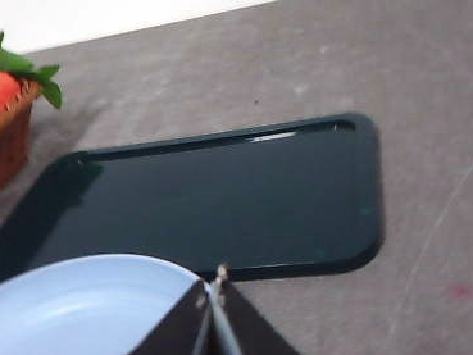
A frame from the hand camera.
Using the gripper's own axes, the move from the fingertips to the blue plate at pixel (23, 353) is 100mm left, 124mm down and 151mm forward.
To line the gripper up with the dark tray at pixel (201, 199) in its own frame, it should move 7mm left and 79mm down.
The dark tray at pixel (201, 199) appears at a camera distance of 388mm.
